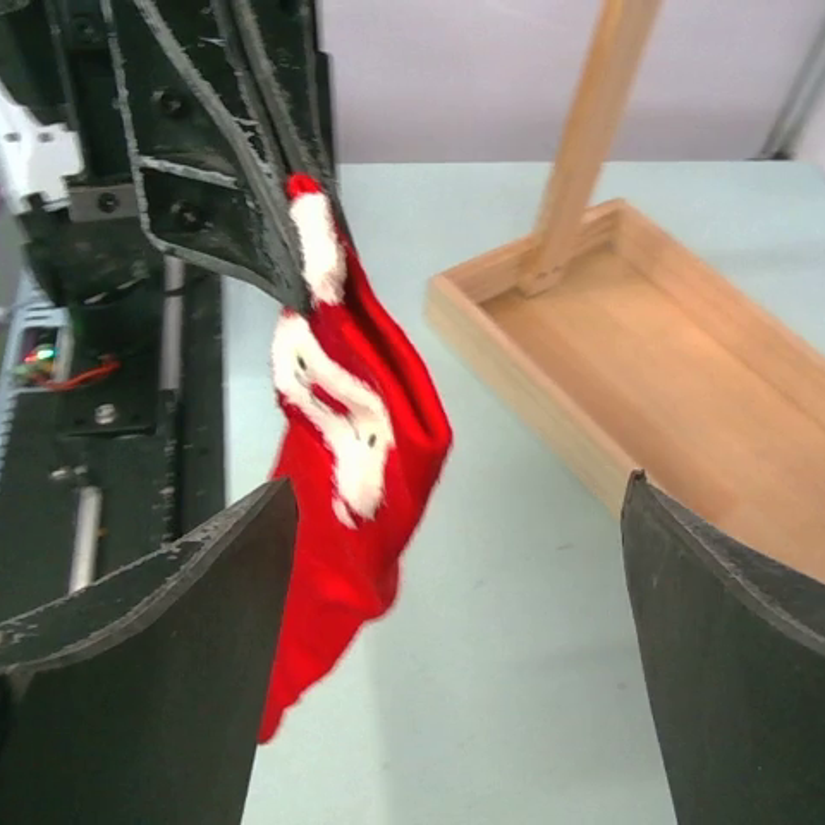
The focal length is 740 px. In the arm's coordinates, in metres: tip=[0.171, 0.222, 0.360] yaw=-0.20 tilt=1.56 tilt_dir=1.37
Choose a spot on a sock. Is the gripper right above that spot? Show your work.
Sock: at (365, 442)
Going straight down, the gripper lands at: (379, 820)
Gap right in the image ≈ -0.020 m
Gap up in the image ≈ 0.017 m
Image right, in the arm's axes = (cos(yaw), sin(yaw)) = (cos(-0.20), sin(-0.20)) = (0.980, -0.199)
Image up, in the arm's axes = (-sin(yaw), cos(yaw)) = (0.199, 0.980)
Move = gap right × image right + gap up × image up = -0.020 × (0.980, -0.199) + 0.017 × (0.199, 0.980) = (-0.016, 0.021) m
Target = tip + move = (0.171, 0.222) + (-0.016, 0.021) = (0.155, 0.243) m
Length of the move = √((-0.016)² + 0.021²) = 0.026 m
Lined up (within 0.02 m)? 0.026 ≥ 0.02, so no
